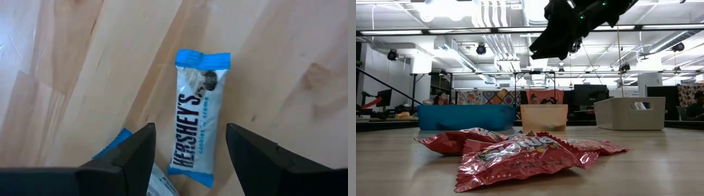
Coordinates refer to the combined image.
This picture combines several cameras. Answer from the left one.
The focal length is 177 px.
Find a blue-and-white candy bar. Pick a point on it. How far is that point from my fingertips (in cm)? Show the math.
Where the fingertips would meet: pixel (191, 130), depth: about 11.0 cm
Blue-and-white candy bar: pixel (196, 117), depth: about 10.8 cm
Ahead = object depth - fingertip depth = 10.8 - 11.0 = -0.2 cm
Right of the fingertips: about 0.3 cm
Down from the fingertips: about -0.8 cm
Total distance = sqrt(ahead^2 + right^2 + down^2) = sqrt((-0.2)^2 + 0.3^2 + (-0.8)^2) = 0.9 cm
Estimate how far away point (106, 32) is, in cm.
11.8
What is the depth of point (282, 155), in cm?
6.6
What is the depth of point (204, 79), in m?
0.10
